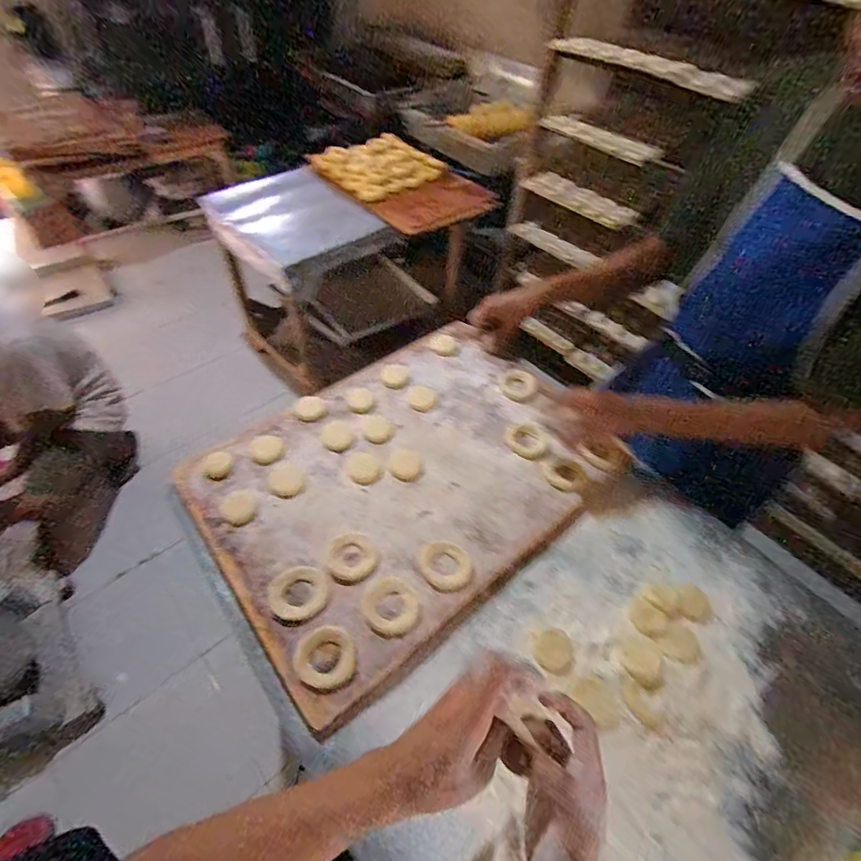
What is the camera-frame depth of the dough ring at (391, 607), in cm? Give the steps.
Opposite edges: (390, 576), (390, 638)
Real size across the view ≈ 7.7 cm
Apparent size = 638 - 576 = 62 px
Focal length ≈ 440 px
Distance = focal length · real size / apparent size = 440 · 7.7 / 62 = 54.6 cm
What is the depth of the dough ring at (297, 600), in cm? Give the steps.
Opposite edges: (266, 595), (329, 595)
Real size across the view ≈ 7.9 cm
Apparent size = 329 - 266 = 63 px
Distance = focal length · real size / apparent size = 440 · 7.9 / 63 = 55.2 cm
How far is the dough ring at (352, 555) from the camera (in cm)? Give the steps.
Opposite edges: (325, 559), (379, 559)
Real size across the view ≈ 7.1 cm
Apparent size = 379 - 325 = 54 px
Distance = focal length · real size / apparent size = 440 · 7.1 / 54 = 57.9 cm
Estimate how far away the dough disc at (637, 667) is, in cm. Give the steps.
Opposite edges: (647, 639), (647, 690)
Real size across the view ≈ 6.2 cm
Apparent size = 690 - 639 = 51 px
Distance = focal length · real size / apparent size = 440 · 6.2 / 51 = 53.5 cm
